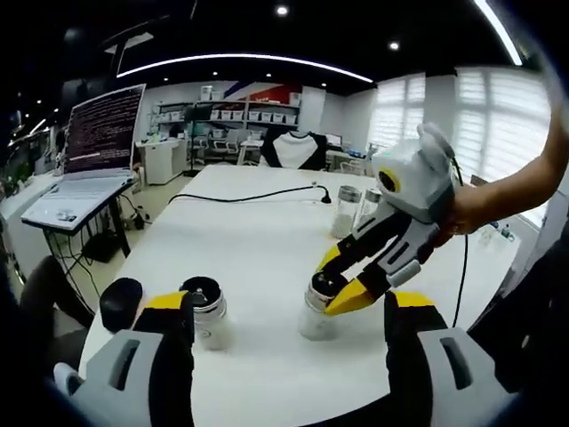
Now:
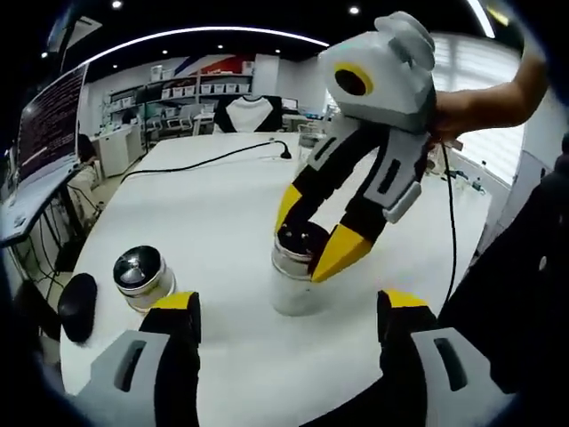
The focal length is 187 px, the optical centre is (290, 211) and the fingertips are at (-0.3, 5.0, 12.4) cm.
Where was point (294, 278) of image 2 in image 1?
[318, 312]
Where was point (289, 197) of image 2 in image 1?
[330, 253]
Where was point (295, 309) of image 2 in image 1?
[317, 335]
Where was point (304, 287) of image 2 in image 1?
[325, 320]
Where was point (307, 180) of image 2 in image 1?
[347, 244]
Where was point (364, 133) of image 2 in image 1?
[396, 218]
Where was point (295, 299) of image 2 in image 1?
[317, 327]
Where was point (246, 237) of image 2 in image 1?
[284, 276]
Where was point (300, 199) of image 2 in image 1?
[338, 256]
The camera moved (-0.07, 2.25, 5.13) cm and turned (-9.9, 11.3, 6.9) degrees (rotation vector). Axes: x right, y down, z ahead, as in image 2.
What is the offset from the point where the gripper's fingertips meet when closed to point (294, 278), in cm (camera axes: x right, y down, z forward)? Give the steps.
Same point in image 1: (318, 312)
Lens distortion: too large to triangulate
Depth: about 13.8 cm
Right of the camera: about 0.3 cm
Down from the camera: about 5.1 cm
Offset = (right, down, depth) - fingertips = (0.3, 5.1, 13.8) - (-0.3, 5.0, 12.4) = (0.6, 0.1, 1.4) cm
Between the fingers? maybe
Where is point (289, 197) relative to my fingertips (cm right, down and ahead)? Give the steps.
Same point in image 1: (330, 253)
Lens distortion: too large to triangulate
Depth: about 15.9 cm
Right of the camera = (x - centre x) * depth / focal length = (289 - 290) * 15.9 / 187 = -0.1 cm
Down from the camera = (y - centre y) * depth / focal length = (197 - 211) * 15.9 / 187 = -1.2 cm
Offset = (right, down, depth) - fingertips = (-0.1, -1.2, 15.9) - (-0.3, 5.0, 12.4) = (0.2, -6.2, 3.5) cm
Between the fingers? no
